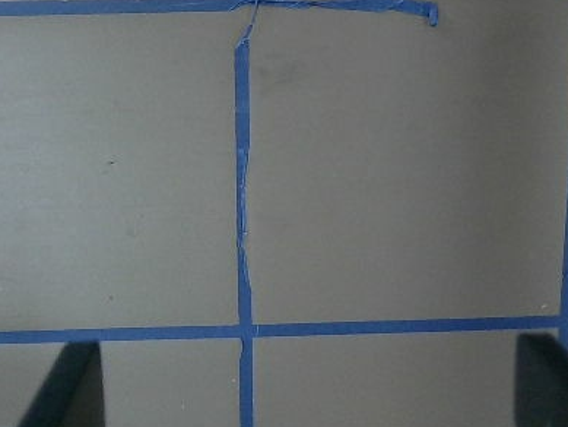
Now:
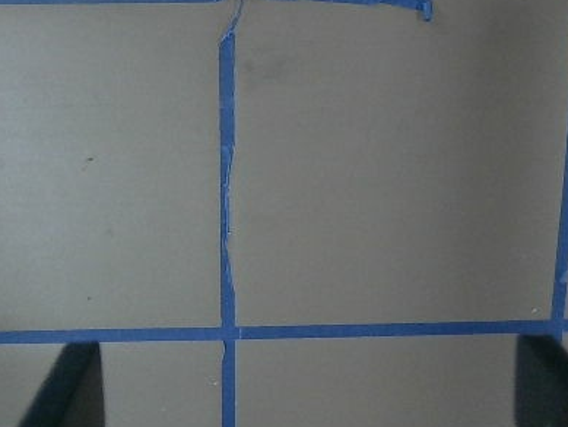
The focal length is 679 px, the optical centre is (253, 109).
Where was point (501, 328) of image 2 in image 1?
[512, 324]
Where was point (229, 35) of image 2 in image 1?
[244, 42]
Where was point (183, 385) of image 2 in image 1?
[201, 383]
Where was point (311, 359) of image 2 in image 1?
[326, 356]
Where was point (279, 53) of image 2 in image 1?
[292, 59]
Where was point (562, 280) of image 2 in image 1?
out of view
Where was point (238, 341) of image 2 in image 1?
[256, 339]
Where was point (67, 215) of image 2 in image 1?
[89, 217]
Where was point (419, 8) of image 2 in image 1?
[425, 14]
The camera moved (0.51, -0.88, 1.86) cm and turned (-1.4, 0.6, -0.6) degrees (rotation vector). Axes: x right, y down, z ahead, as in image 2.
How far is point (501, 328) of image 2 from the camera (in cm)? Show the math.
In image 1: (512, 324)
Lens distortion: small
With the camera's turn undone = (512, 324) rotated by (1.4, -0.6, 0.6) degrees = (500, 308)
Disparity in y = 308 - 328 = -20 px
Pixels from centre = 308 - 109 = 199 px
Depth = (focal length * move down - pixels from centre * move ahead) / disparity = (679 * (-0.88) - 199 * 1.86) / (-20) = (-597.52 - 370.14) / (-20) = -967.66 / (-20) = 48.4 cm
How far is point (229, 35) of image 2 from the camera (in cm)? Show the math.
In image 1: (244, 42)
Lens distortion: small
With the camera's turn undone = (244, 42) rotated by (1.4, -0.6, 0.6) degrees = (238, 25)
Disparity in y = 25 - 35 = -10 px
Pixels from centre = 25 - 109 = -84 px
Depth = (focal length * move down - pixels from centre * move ahead) / disparity = (679 * (-0.88) - (-84) * 1.86) / (-10) = (-597.52 - (-156.24)) / (-10) = -441.28 / (-10) = 44.1 cm
